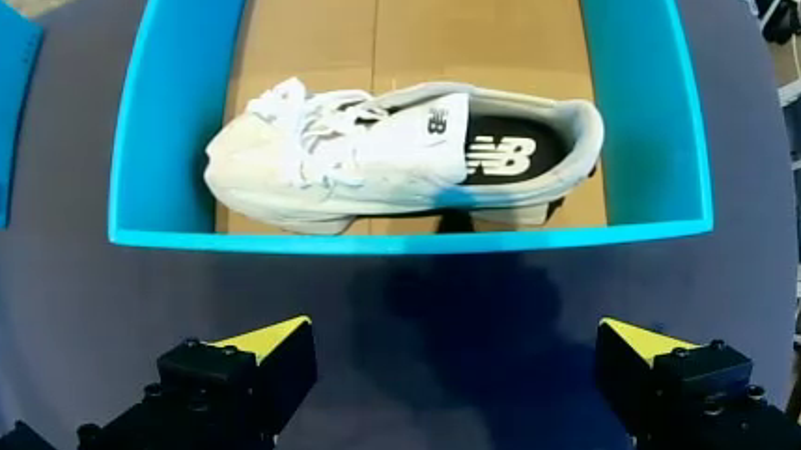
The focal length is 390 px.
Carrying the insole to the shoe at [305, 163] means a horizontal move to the left in the frame.
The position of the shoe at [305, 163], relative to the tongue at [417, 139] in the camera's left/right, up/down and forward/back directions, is 0.073 metres left, 0.012 metres down and 0.017 metres forward.
